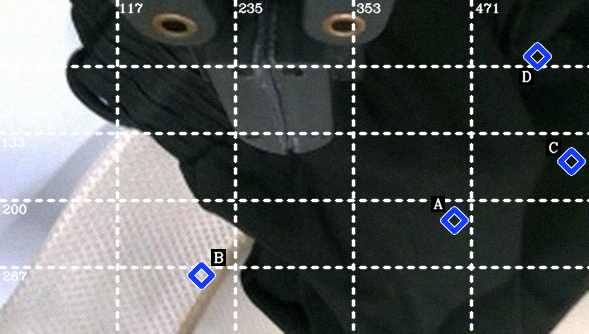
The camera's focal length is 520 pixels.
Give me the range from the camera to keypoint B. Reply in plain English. Estimated at 0.269 m.
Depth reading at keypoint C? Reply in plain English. Its depth is about 0.188 m.
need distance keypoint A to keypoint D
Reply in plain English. About 0.068 m.
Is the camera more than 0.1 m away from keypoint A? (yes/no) yes
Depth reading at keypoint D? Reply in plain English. Around 0.176 m.
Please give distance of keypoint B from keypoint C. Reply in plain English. My estimate is 0.181 m.
